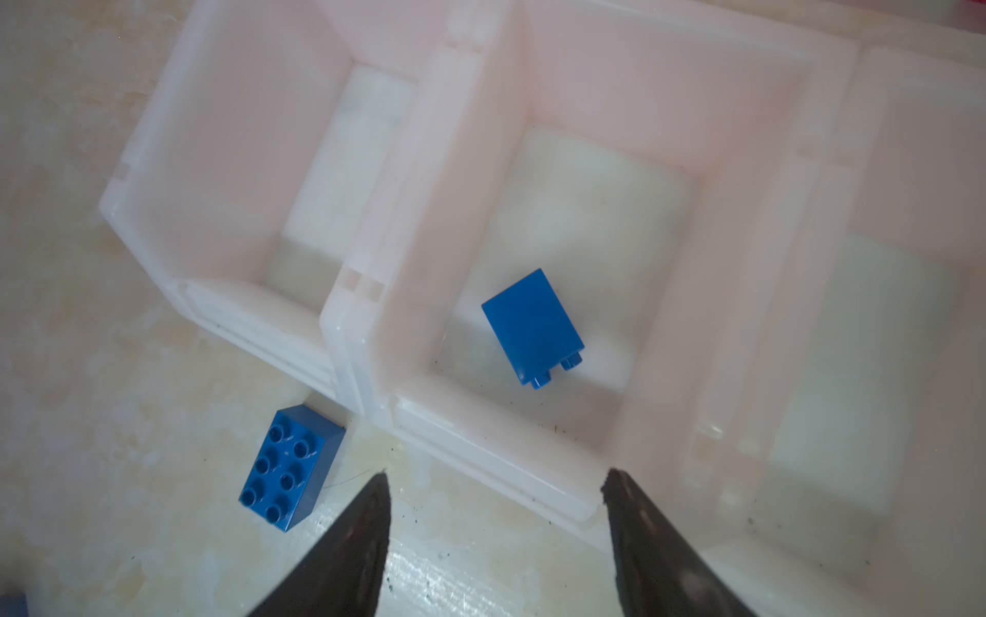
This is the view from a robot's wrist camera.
The physical width of the small blue lego located at (535, 332) comes out to 31 millimetres.
Relative to the camera, the small blue lego located at (535, 332) sits at a depth of 152 millimetres.
